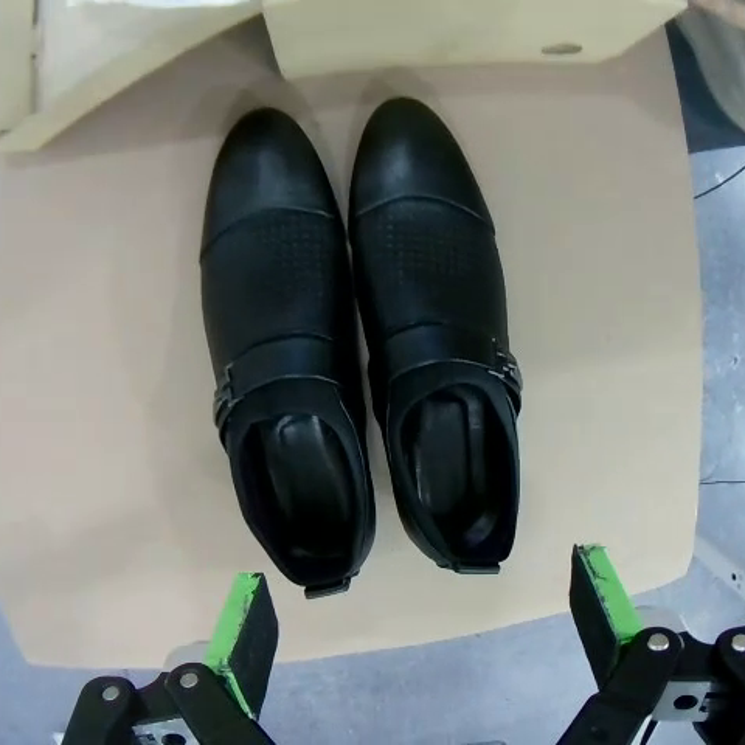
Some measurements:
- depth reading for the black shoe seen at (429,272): 289mm
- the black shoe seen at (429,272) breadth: 77mm
